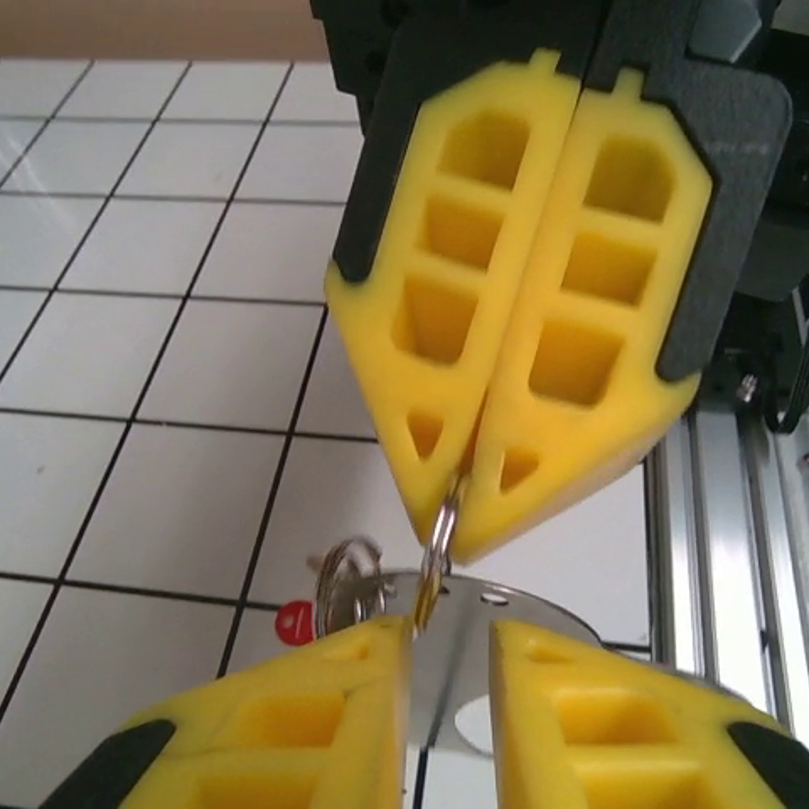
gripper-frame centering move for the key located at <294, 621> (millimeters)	left 73 / down 164
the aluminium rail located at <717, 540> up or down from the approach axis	down
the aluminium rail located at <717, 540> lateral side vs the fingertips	right
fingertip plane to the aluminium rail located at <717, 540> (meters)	0.202
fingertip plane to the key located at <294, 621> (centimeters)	17.5
